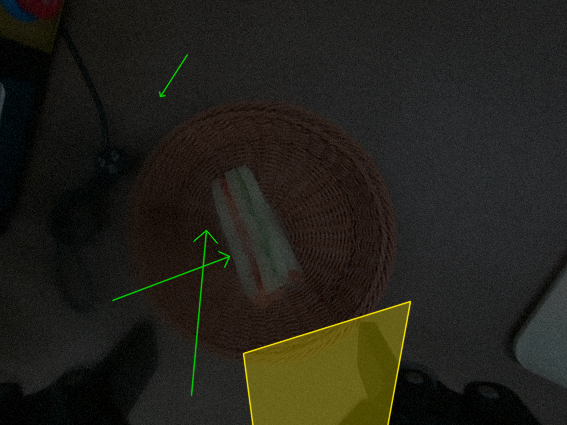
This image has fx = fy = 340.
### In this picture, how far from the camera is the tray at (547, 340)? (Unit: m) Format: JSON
{"estimate_m": 0.423}

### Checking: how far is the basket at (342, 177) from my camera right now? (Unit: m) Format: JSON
{"estimate_m": 0.381}

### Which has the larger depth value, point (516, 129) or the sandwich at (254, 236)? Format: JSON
{"estimate": "point (516, 129)"}

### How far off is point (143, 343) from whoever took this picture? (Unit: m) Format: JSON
{"estimate_m": 0.134}

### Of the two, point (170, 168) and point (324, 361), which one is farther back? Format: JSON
{"estimate": "point (324, 361)"}

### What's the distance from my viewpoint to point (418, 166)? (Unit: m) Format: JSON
{"estimate_m": 0.394}

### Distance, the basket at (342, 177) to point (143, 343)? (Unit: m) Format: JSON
{"estimate_m": 0.289}

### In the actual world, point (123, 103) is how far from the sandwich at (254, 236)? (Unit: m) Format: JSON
{"estimate_m": 0.234}

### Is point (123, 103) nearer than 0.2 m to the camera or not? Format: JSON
{"estimate": false}

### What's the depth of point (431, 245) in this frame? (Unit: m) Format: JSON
{"estimate_m": 0.413}

